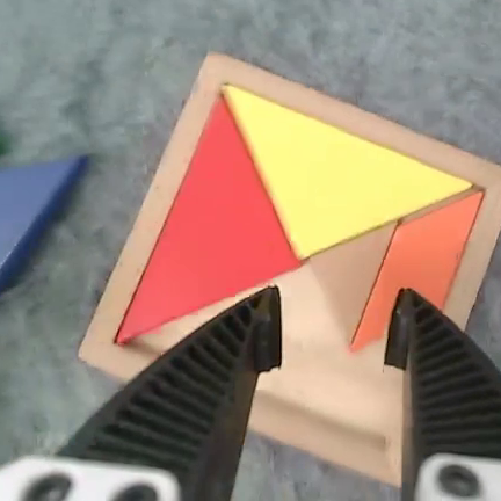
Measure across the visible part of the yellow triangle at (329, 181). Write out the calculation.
True size: about 4.9 cm
Edge pixels: (298, 258), (349, 133)
Apparent size = sqrt((349 - 298)^2 + (258 - 133)^2) = 135 px
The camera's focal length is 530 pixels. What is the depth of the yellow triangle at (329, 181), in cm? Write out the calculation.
Distance from the camera = focal length * true size / apparent size = 530 * 4.9 / 135 = 19.2 cm
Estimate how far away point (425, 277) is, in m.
0.190
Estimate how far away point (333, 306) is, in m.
0.192
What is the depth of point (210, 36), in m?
0.202
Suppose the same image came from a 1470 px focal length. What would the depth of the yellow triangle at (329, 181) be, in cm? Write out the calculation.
Distance from the camera = focal length * true size / apparent size = 1470 * 4.9 / 135 = 53.4 cm
